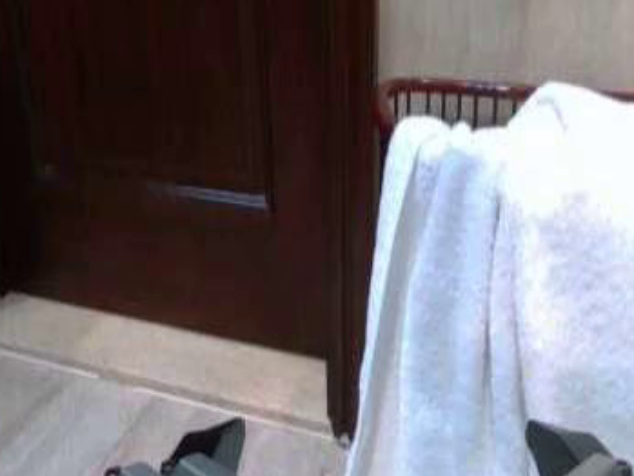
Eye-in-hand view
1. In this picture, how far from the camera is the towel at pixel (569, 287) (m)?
about 0.336 m
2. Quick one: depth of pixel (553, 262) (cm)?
about 34.0 cm
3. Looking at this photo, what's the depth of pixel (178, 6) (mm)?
about 823 mm
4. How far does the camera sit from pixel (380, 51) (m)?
about 0.626 m
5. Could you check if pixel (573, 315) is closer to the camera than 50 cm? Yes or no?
yes
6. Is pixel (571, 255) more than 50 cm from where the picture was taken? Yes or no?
no
